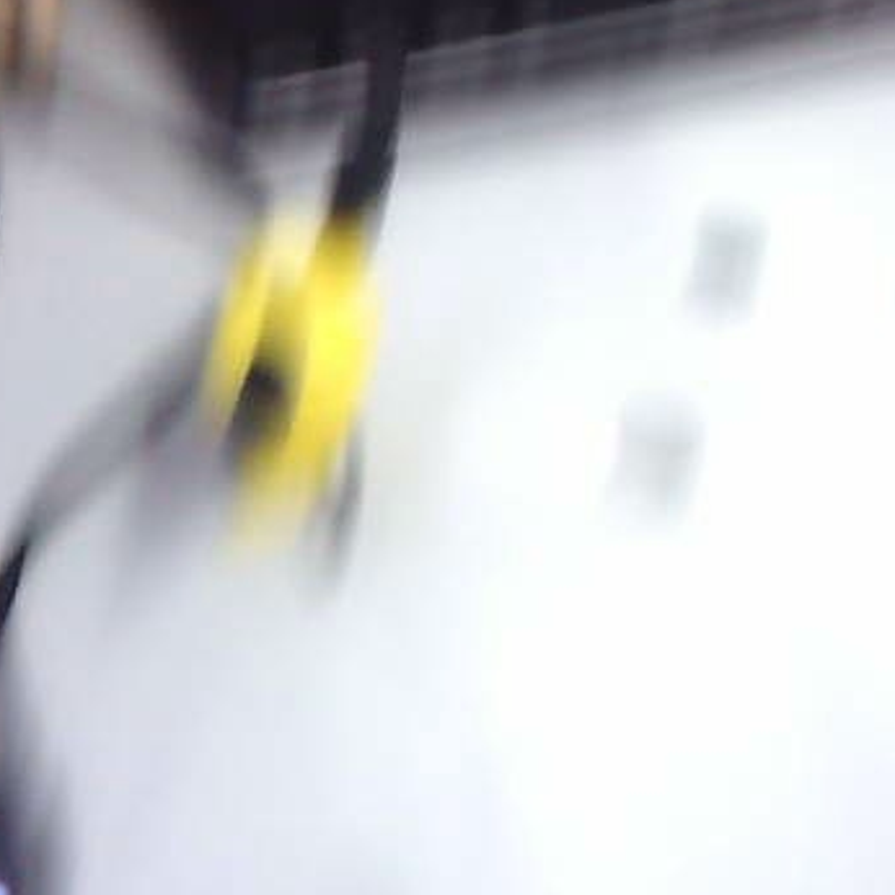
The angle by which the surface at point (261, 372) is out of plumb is 14°.
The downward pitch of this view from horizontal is 50°.
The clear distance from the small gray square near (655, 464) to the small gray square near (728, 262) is 3.5 centimeters.
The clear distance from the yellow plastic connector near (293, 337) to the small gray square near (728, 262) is 9.3 centimeters.
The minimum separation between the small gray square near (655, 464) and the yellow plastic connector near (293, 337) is 5.2 centimeters.
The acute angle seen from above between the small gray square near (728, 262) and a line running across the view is 73°.
